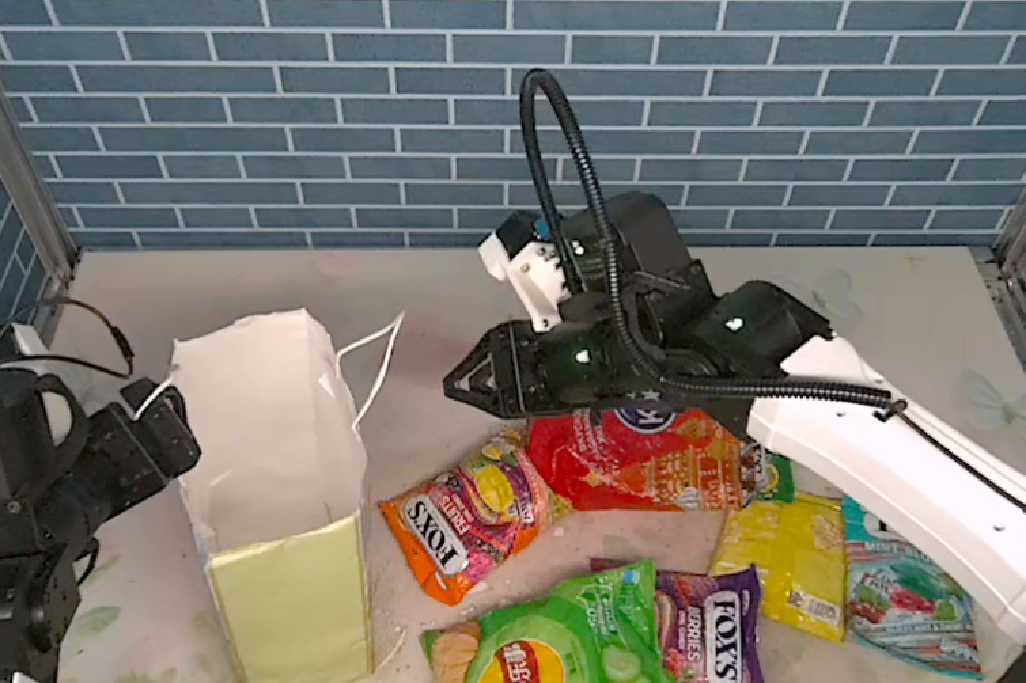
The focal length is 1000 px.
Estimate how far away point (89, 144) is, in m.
1.148
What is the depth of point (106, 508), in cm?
62.5
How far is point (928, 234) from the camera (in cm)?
126.3
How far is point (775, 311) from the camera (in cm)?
58.3
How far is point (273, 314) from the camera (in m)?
0.825
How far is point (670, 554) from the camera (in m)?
0.975
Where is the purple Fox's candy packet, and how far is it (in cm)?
(708, 621), 88.4 cm
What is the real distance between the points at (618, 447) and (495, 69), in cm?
42.2
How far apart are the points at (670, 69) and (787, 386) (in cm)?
61.8
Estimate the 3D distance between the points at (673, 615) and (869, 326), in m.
0.475
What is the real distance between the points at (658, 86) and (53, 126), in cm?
67.1
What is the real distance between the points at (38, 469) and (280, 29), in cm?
62.8
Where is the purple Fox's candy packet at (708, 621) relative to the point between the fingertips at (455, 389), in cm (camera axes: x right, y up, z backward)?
21.8, -21.0, -10.7
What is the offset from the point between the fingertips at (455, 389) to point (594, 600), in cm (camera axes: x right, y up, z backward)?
11.6, -18.7, -8.7
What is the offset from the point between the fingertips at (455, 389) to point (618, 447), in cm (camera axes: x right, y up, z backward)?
15.0, -6.6, -19.9
